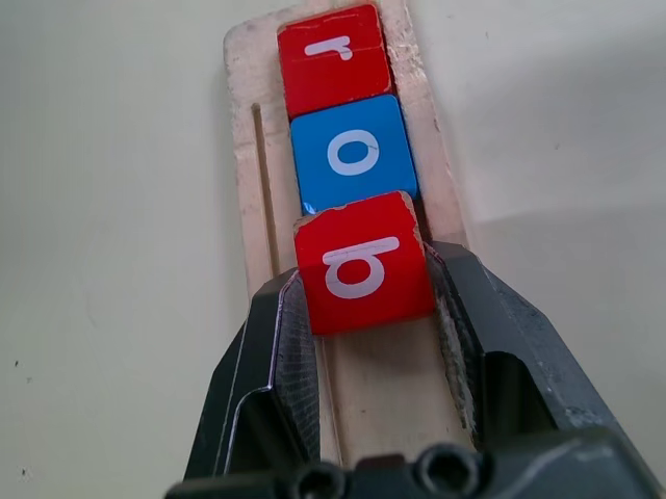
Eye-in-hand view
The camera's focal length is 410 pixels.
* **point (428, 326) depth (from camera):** 4.2 inches.
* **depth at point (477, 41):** 4.9 inches.
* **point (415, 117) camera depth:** 4.5 inches.
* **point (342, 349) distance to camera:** 4.2 inches.
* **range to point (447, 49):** 4.9 inches.
